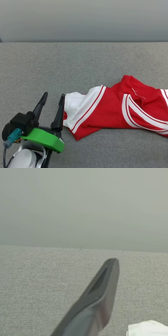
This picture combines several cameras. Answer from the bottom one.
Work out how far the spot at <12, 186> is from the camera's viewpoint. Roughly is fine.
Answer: 0.63 m.
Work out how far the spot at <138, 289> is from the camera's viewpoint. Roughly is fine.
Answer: 0.32 m.
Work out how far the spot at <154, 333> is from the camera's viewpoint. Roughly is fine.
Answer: 0.20 m.
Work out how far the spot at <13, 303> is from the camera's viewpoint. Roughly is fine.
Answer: 0.30 m.
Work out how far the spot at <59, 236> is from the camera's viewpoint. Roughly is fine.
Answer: 0.69 m.
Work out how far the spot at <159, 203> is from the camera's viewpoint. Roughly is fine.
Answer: 0.59 m.
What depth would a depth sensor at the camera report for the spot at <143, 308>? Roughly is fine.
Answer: 0.28 m.
